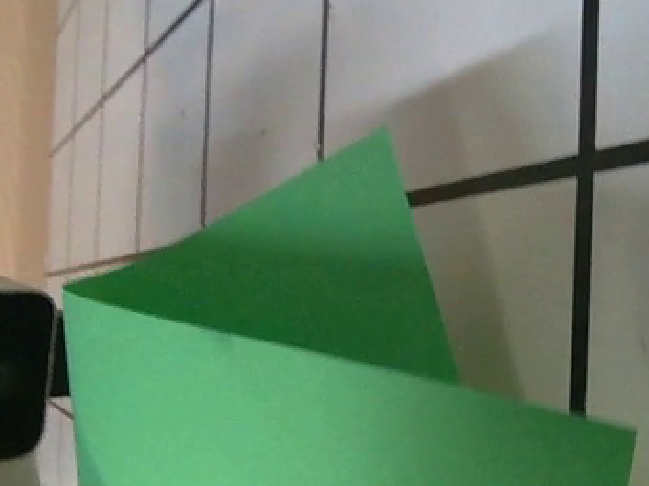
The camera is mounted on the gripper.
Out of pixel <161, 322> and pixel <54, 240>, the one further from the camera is pixel <54, 240>.
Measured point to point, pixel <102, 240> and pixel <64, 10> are 28 centimetres apart.
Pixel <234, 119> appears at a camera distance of 28 centimetres.
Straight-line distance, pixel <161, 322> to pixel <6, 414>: 8 centimetres.
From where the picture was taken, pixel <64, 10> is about 66 centimetres away.
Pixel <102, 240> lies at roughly 47 centimetres from the camera.
